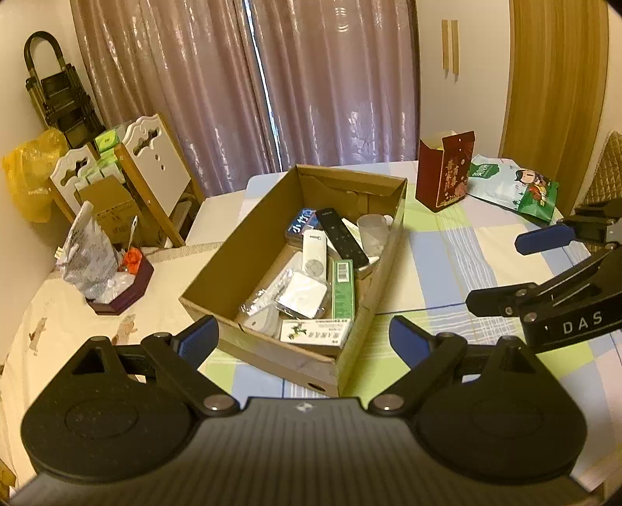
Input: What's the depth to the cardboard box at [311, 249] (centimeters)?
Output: 49.2 cm.
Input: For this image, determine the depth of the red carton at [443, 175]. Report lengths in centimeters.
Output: 50.7 cm.
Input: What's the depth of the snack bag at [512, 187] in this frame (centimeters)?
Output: 52.4 cm.
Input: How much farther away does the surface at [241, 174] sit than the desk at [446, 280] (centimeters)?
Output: 124.0 cm.
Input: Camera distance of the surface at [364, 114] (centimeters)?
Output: 144.2 cm.
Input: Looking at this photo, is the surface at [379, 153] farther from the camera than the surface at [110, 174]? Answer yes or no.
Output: Yes.
